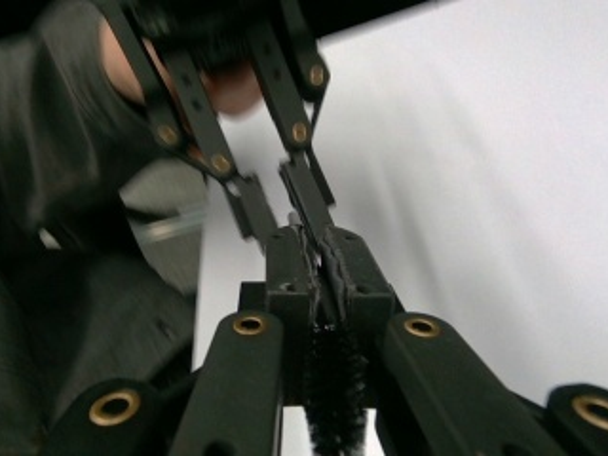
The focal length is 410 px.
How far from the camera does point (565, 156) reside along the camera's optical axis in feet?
0.867

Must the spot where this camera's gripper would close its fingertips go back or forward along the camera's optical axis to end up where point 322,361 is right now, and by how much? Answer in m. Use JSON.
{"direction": "back", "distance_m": 0.029}

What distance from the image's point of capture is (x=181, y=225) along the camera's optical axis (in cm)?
126.4

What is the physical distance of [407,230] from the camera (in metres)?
0.261

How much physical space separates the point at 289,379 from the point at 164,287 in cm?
28.2

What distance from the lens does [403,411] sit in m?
0.067

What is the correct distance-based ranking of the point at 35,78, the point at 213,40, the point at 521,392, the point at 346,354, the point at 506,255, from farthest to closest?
the point at 35,78 > the point at 506,255 > the point at 521,392 > the point at 213,40 > the point at 346,354

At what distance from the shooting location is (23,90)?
10.12 inches

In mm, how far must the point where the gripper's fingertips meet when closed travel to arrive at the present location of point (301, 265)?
20

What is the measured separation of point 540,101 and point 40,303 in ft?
1.402

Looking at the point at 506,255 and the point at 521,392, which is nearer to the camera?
the point at 521,392

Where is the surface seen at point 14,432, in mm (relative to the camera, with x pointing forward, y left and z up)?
(248, 186, -132)

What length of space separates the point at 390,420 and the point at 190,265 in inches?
44.75

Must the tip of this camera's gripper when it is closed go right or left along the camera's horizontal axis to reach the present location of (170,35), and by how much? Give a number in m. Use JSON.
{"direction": "left", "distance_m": 0.049}

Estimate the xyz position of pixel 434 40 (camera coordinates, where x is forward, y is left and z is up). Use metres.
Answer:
(0.387, -0.118, 0.171)

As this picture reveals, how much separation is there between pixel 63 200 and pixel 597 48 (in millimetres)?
412

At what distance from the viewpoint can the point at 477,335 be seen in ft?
0.685

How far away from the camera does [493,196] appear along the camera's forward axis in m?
0.260

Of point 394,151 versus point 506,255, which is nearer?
point 506,255

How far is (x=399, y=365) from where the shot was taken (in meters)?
0.071

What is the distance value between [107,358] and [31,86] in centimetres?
20.0

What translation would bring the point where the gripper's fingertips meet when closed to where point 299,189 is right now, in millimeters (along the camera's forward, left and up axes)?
(44, 1, 23)

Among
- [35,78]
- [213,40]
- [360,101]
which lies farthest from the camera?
[360,101]

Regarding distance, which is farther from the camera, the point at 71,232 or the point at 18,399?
the point at 71,232

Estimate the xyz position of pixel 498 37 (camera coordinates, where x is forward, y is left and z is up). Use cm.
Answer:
(36.2, -16.4, 16.1)

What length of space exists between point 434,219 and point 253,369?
8.53 inches

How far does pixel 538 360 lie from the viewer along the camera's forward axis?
19.5 cm
